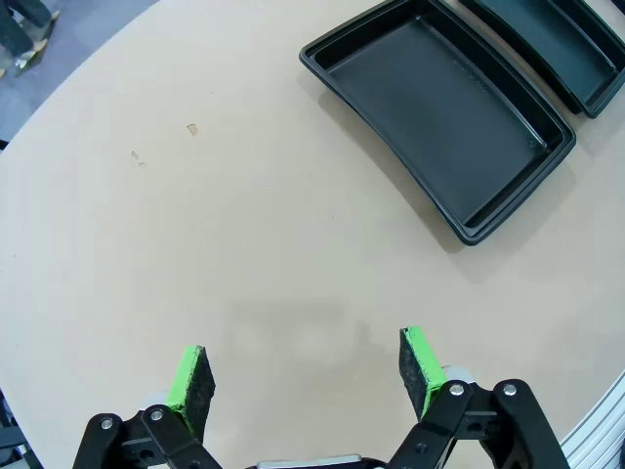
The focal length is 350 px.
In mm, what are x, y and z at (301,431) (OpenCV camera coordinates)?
(-7, 142, 235)

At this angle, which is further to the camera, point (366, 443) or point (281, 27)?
point (281, 27)

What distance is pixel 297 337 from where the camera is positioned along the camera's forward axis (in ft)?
0.805

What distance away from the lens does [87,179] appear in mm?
281

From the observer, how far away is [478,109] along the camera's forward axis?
25.6 centimetres

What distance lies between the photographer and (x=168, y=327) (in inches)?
10.02

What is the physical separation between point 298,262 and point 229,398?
0.116 meters

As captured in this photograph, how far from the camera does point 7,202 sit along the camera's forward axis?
0.292 metres

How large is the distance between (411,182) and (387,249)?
5.4 cm

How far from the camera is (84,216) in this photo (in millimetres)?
276

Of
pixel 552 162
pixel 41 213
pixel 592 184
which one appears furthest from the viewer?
pixel 41 213

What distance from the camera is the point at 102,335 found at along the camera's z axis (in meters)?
0.259

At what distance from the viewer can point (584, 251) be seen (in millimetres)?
232

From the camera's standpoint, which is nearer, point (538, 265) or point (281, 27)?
point (538, 265)

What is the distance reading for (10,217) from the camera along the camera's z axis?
0.288m

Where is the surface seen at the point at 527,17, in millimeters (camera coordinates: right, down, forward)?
(226, -231, 264)

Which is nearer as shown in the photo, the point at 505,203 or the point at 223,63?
the point at 505,203

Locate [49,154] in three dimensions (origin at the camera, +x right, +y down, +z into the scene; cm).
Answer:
(-27.5, -8.8, 29.2)

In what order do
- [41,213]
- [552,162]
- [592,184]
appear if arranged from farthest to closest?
[41,213] > [592,184] > [552,162]

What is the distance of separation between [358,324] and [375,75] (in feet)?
0.650

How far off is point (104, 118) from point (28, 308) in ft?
0.676

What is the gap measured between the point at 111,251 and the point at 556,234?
0.369 meters
